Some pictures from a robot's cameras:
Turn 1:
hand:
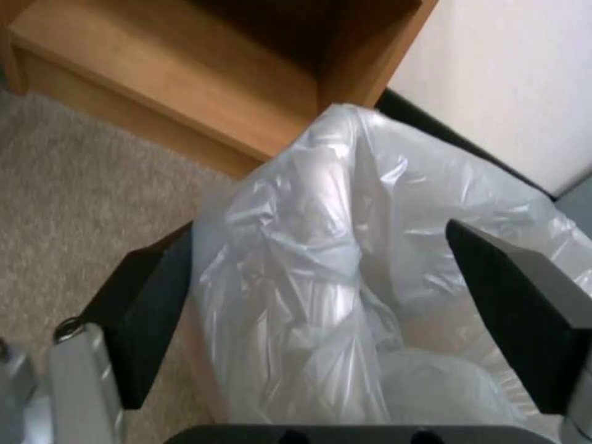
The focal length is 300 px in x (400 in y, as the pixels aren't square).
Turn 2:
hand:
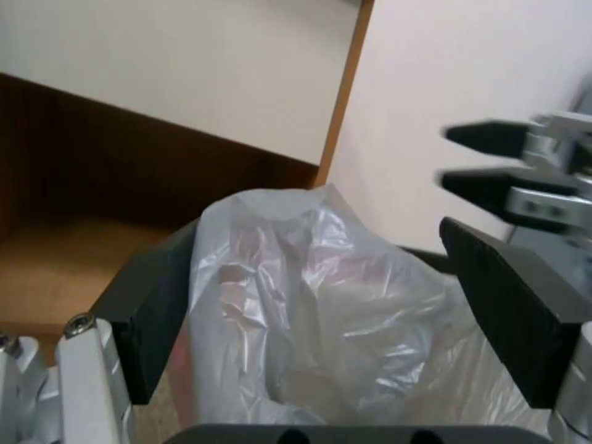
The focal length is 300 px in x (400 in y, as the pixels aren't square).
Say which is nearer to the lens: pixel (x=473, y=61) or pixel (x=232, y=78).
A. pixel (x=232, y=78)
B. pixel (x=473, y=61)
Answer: A
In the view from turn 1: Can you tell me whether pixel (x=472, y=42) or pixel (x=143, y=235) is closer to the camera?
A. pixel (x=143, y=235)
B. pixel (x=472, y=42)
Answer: A
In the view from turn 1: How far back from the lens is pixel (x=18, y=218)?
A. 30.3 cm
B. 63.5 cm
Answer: A
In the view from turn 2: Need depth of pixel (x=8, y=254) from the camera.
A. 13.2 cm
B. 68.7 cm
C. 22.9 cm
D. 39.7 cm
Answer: D
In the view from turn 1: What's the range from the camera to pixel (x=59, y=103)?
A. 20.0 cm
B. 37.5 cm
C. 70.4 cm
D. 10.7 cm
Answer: B
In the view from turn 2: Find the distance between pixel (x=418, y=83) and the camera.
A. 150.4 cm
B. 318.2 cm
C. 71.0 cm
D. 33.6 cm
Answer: C
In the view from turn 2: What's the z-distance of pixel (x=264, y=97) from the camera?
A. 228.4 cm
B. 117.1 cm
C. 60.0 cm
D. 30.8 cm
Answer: D
